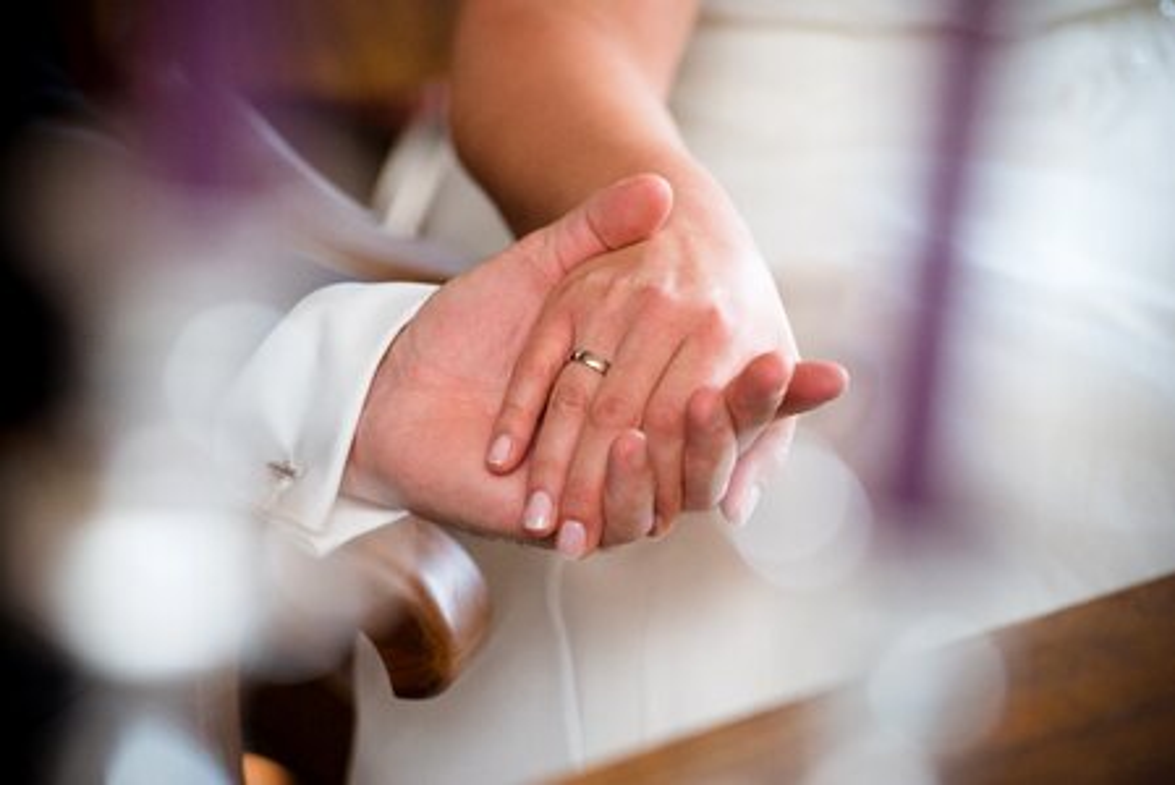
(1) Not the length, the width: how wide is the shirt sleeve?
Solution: 3.7in.
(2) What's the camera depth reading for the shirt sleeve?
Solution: 31.2in.
